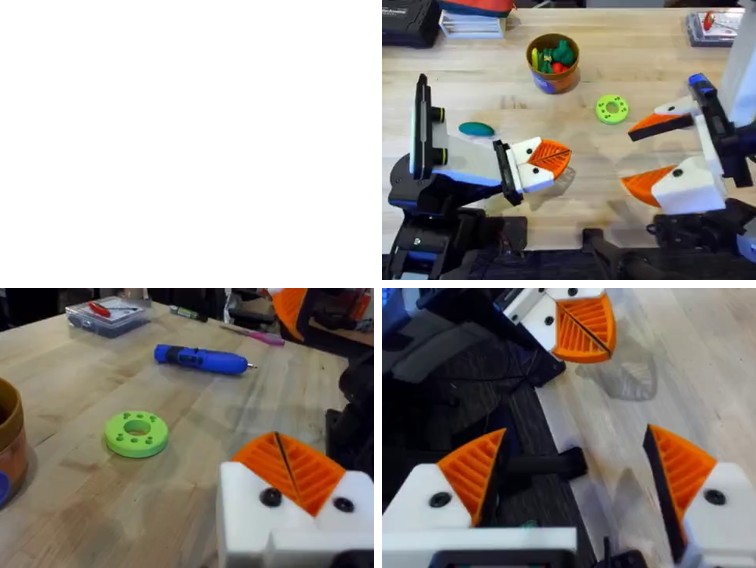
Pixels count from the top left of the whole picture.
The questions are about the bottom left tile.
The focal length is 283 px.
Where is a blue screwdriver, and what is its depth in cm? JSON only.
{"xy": [201, 360], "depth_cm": 60.9}
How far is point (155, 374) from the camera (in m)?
0.58
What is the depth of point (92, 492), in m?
0.33
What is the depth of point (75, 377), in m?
0.52
